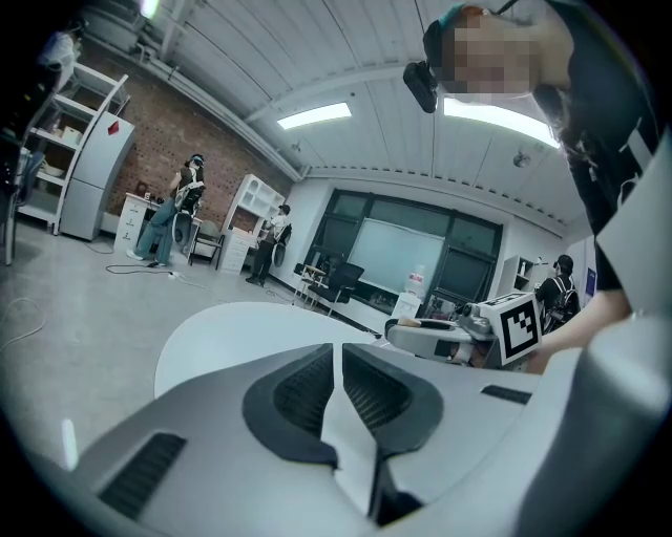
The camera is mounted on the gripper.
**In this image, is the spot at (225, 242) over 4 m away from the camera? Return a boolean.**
False

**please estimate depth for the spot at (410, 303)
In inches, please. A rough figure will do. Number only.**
80

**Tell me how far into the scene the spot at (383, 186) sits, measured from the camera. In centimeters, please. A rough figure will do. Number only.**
280

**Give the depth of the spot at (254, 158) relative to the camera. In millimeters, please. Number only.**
2698

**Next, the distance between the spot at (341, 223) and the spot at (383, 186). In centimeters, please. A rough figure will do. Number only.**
117

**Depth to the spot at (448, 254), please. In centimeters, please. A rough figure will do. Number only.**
243

